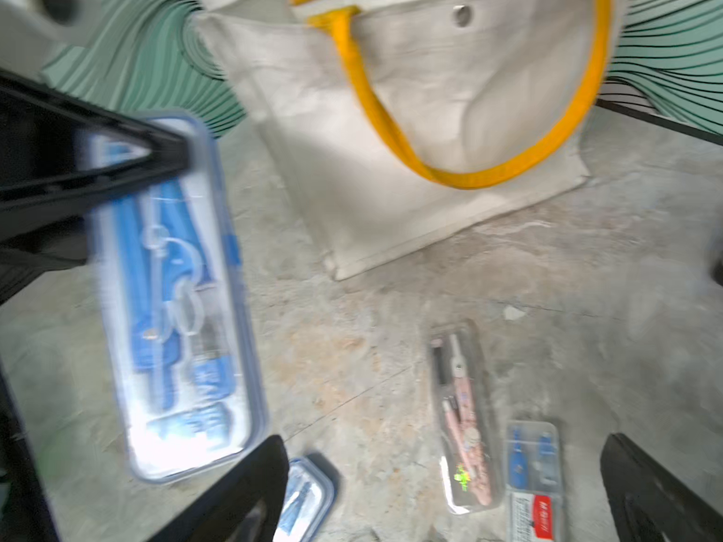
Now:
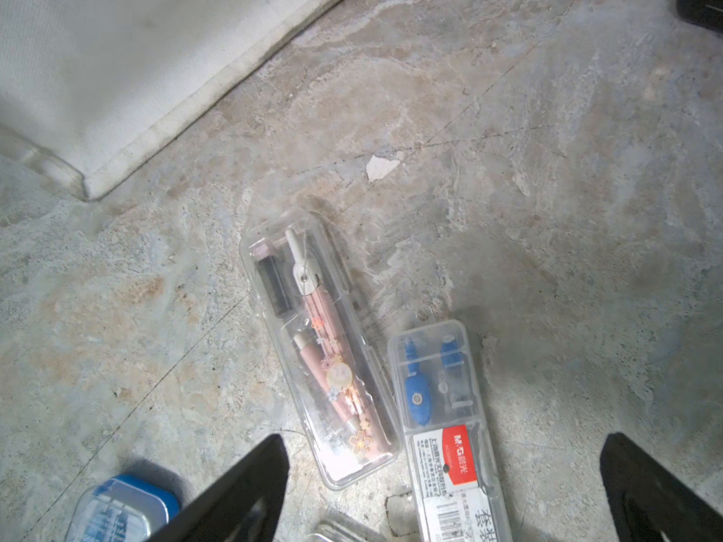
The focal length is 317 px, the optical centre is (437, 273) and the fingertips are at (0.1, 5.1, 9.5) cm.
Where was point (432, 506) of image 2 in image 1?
out of view
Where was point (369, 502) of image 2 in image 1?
[466, 538]
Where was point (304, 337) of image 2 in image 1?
[451, 404]
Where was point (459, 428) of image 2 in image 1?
[545, 498]
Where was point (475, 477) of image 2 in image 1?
[552, 537]
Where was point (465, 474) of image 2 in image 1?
[545, 532]
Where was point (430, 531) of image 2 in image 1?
out of view
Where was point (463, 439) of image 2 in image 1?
[547, 507]
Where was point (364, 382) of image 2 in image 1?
[485, 445]
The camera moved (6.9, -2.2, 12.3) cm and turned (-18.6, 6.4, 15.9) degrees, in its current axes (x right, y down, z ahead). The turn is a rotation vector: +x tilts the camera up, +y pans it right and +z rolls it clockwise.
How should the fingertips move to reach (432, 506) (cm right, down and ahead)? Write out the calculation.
Same point in image 1: out of view, so can't triangulate
Depth ≈ 15.3 cm
Right of the camera ≈ -0.3 cm
Down from the camera ≈ 10.5 cm
From the fingertips = (right, down, depth) − fingertips = (-0.3, 10.5, 15.3) − (0.1, 5.1, 9.5) = (-0.4, 5.4, 5.8) cm
Between the fingers? no
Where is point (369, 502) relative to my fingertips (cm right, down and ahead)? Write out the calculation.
Same point in image 1: (466, 538)
Lens distortion: small
With the camera's turn undone = (466, 538) rotated by (18.6, -6.4, -15.9) degrees = (474, 386)
Disparity in y = 386 − 502 = -116 px
Pixels from centre = 386 − 273 = 113 px
Depth = (focal length × move down − pixels from centre × move ahead) ÷ disparity = (317 × (-2.2) − 113 × 12.3) ÷ (-116) = (-697.4 − 1389.9) ÷ (-116) = -2087.3 ÷ (-116) = 18.0 cm
Right of the camera ≈ -3.9 cm
Down from the camera ≈ 12.2 cm
From the fingertips = (right, down, depth) − fingertips = (-3.9, 12.2, 18.0) − (0.1, 5.1, 9.5) = (-4.0, 7.1, 8.5) cm
Between the fingers? no
